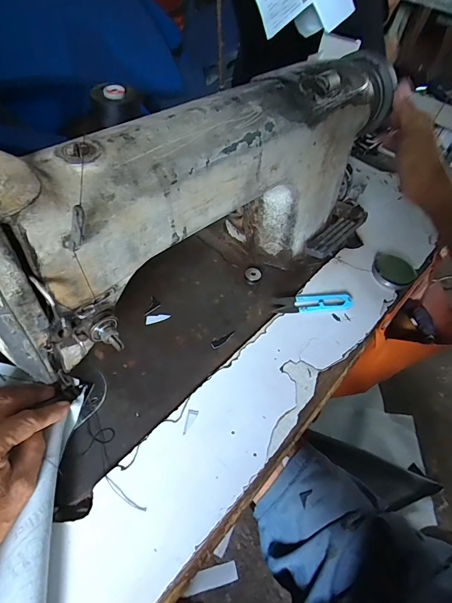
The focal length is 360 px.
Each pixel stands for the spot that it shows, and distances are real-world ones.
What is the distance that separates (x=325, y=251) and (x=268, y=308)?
9.7 centimetres

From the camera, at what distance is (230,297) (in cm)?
45.3

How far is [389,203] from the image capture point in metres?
0.61

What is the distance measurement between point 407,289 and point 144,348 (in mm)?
346

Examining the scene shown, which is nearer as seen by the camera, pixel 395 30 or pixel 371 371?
pixel 371 371

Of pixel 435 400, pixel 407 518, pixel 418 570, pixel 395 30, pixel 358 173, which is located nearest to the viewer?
pixel 418 570

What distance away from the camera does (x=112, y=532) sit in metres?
0.29

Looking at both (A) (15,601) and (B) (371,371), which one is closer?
(A) (15,601)

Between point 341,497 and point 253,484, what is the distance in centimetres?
22.7

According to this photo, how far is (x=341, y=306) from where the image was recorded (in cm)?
44.6

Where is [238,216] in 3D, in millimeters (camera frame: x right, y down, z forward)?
(17, -115, 487)

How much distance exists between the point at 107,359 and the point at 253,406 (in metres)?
0.16

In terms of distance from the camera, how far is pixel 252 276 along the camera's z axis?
1.537 ft

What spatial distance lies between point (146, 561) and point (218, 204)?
28.4 cm

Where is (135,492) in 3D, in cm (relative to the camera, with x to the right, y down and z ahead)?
(-7.7, 16.3, 30.8)

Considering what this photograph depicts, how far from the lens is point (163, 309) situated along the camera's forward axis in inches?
16.95

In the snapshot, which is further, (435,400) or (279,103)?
(435,400)

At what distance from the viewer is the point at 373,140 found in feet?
1.90

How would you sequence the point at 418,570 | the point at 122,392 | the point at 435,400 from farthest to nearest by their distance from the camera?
the point at 435,400, the point at 418,570, the point at 122,392

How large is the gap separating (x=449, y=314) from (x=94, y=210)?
1.651 feet

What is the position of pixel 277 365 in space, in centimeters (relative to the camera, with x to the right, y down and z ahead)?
(5.6, 7.1, 39.6)

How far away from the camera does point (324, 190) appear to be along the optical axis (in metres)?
0.42

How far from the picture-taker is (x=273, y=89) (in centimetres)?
30.1
